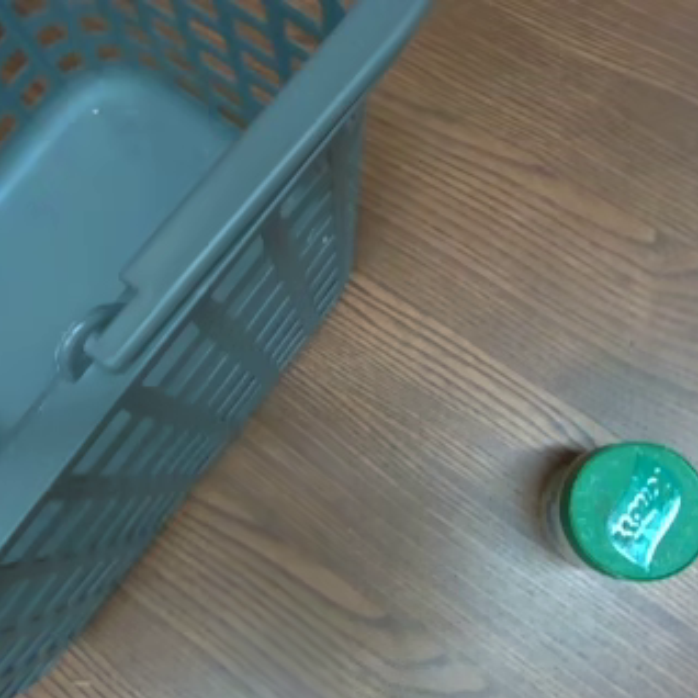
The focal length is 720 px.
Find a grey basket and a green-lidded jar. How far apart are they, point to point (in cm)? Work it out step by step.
Grey basket: pixel (1, 200), depth: about 44.5 cm
Green-lidded jar: pixel (628, 514), depth: about 33.4 cm
Gap across the image: about 39.3 cm
Depth gap = 44.5 - 33.4 = 11.1 cm
Distance = sqrt(gap across the image^2 + depth gap^2) = sqrt(39.3^2 + 11.1^2) = 40.8 cm
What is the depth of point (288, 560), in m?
0.43
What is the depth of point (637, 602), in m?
0.41
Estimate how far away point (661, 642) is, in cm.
40.0
